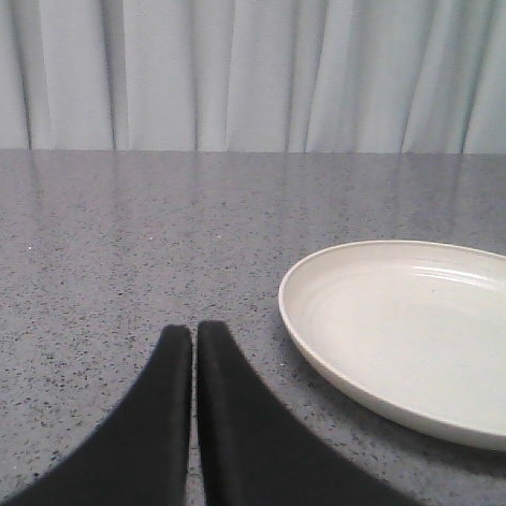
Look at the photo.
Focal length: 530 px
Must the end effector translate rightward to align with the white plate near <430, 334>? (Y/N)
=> Y
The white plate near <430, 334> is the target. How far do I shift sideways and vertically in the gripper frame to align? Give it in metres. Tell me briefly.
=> You'd move 0.146 m to the right and 0.106 m down.
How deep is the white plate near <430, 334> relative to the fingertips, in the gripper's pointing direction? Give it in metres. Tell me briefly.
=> Roughly 0.172 m.
